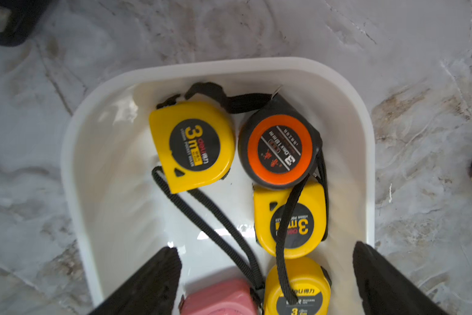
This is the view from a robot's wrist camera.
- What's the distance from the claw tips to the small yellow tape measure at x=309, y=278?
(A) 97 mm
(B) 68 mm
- (A)
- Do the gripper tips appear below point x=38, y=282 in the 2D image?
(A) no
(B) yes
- (A)
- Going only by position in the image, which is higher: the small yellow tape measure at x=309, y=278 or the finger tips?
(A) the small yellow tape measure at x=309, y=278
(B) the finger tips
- (B)
